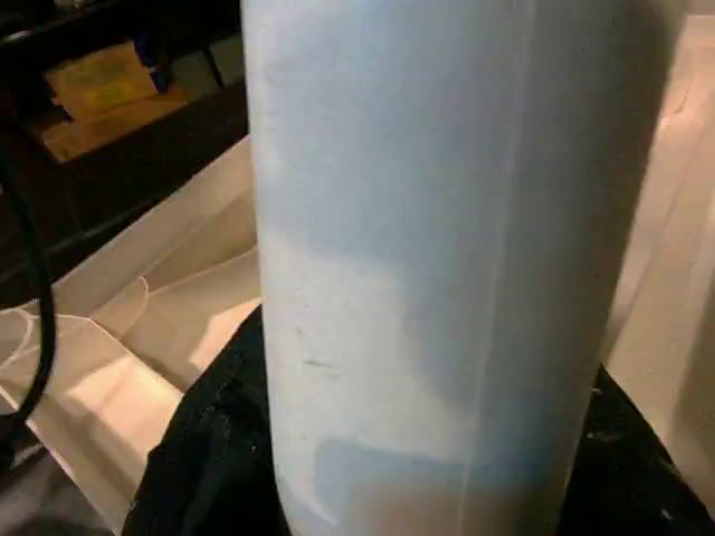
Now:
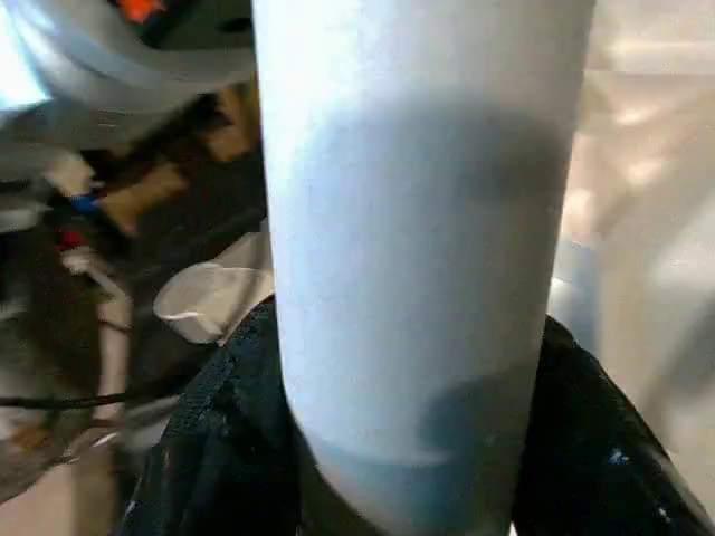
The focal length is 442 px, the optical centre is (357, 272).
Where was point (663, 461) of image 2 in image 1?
on the gripper
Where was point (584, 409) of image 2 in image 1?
on the gripper
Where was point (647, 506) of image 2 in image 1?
on the gripper
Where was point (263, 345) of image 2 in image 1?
on the gripper
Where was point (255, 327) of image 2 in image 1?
on the gripper
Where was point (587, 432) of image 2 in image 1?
on the gripper
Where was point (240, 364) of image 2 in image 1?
on the gripper
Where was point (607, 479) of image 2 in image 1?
on the gripper
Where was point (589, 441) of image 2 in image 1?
on the gripper
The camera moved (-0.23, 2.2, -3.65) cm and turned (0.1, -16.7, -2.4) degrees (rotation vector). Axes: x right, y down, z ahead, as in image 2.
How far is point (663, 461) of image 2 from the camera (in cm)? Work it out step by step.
In image 1: it moves with the camera, so can't triangulate
Estimated depth ≈ 6.0 cm
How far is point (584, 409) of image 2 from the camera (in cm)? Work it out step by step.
In image 1: it moves with the camera, so can't triangulate
Estimated depth ≈ 6.8 cm
